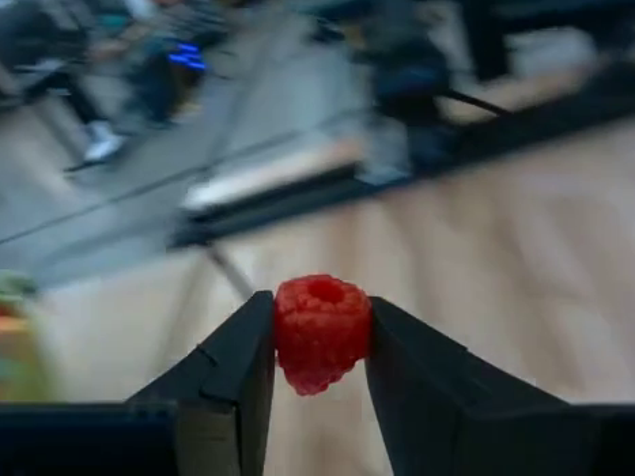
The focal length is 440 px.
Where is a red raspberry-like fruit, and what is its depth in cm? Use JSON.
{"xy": [321, 305], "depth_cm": 9.5}
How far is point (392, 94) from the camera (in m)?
0.455
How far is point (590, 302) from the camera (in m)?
0.322
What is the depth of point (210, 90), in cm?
469.5
